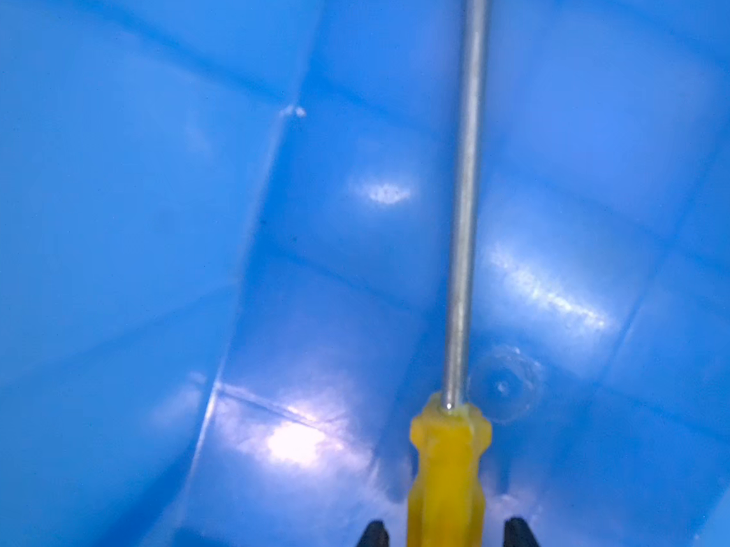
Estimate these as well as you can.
(1) What's the z-distance of the screwdriver at 446,457 from the camera? Don't guess: give "null" if it isn't shown.
Solution: 8.5 centimetres
